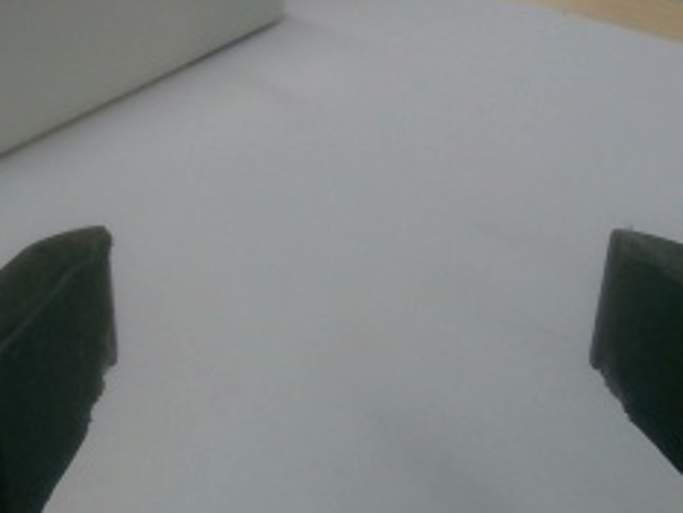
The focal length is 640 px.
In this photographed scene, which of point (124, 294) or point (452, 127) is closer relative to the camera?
point (124, 294)

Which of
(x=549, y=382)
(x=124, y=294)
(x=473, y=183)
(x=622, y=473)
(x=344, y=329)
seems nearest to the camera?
(x=622, y=473)

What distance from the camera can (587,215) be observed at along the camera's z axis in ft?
0.930

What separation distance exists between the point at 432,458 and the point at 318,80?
0.820ft

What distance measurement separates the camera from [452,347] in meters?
0.243

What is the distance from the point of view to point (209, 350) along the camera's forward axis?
9.96 inches

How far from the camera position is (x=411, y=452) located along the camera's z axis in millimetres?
216

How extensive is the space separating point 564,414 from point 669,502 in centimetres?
3.7

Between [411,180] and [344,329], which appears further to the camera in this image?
[411,180]

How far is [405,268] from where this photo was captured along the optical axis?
0.274 m

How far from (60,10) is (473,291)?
271 mm

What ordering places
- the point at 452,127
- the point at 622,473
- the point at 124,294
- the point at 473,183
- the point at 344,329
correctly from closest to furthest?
the point at 622,473 → the point at 344,329 → the point at 124,294 → the point at 473,183 → the point at 452,127

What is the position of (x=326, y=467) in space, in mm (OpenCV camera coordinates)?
(-5, 70, 215)

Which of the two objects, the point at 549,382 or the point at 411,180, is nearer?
the point at 549,382

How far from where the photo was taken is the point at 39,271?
0.258 feet

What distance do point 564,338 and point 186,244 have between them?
0.167 metres

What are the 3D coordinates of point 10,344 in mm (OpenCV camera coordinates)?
(-35, 9, 64)

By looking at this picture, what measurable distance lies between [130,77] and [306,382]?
252 millimetres

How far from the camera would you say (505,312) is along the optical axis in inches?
9.93

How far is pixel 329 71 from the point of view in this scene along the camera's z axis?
1.293 feet

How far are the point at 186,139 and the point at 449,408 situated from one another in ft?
0.716

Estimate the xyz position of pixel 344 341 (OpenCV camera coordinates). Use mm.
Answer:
(1, 33, 250)

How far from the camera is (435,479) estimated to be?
0.687 ft
